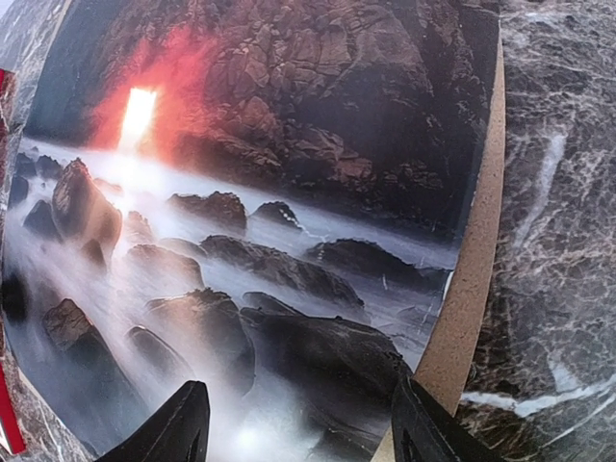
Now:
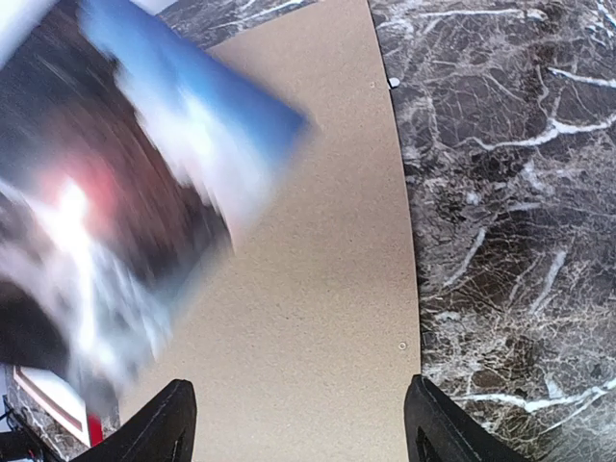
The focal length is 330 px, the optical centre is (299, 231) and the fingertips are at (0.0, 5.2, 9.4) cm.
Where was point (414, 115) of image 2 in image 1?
out of view
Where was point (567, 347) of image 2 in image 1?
[586, 304]
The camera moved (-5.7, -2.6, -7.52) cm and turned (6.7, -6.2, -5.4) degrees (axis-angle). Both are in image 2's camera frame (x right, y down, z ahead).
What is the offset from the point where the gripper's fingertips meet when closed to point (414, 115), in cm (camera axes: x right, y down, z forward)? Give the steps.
Match in image 1: out of view, so can't triangulate
Depth: about 20.4 cm
Right of the camera: about 7.7 cm
Down from the camera: about -7.8 cm
Offset = (right, down, depth) - fingertips = (7.7, -7.8, 20.4) - (0.0, 5.2, 9.4) = (7.7, -13.0, 11.0) cm
Would closing now pinch that exact spot? no
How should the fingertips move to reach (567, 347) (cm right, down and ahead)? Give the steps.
Match in image 1: (586, 304)
Lens distortion: too large to triangulate
Depth: about 13.9 cm
Right of the camera: about 15.5 cm
Down from the camera: about 6.7 cm
Offset = (right, down, depth) - fingertips = (15.5, 6.7, 13.9) - (0.0, 5.2, 9.4) = (15.5, 1.5, 4.5) cm
Would closing now pinch that exact spot? no
